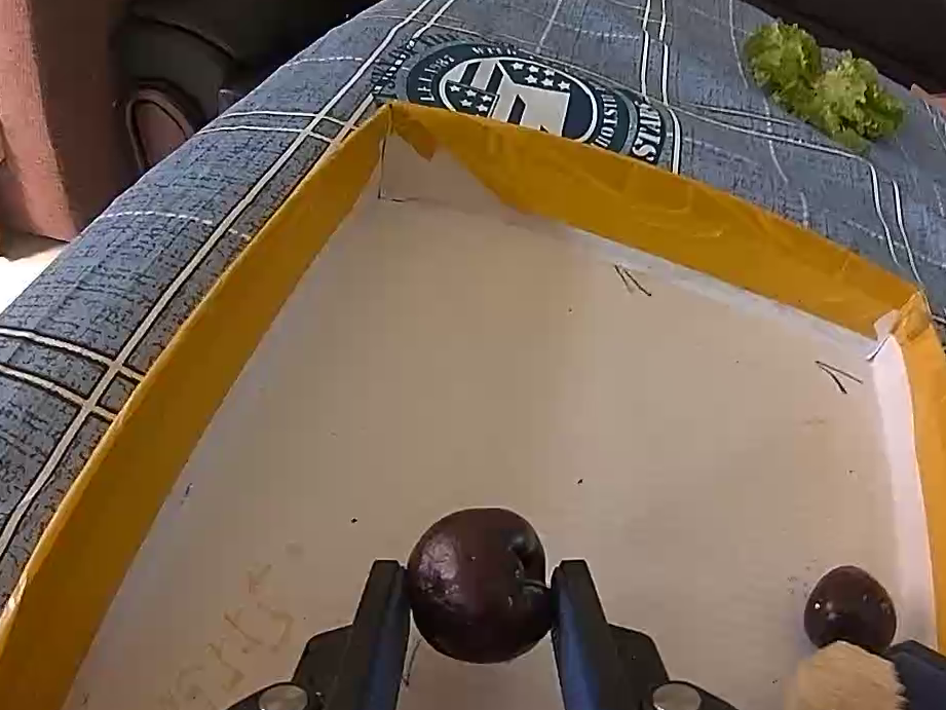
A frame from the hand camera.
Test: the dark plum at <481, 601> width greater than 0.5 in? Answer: yes
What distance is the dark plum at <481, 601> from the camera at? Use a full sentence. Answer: Along the camera's viewing axis, the dark plum at <481, 601> is 107 mm out.
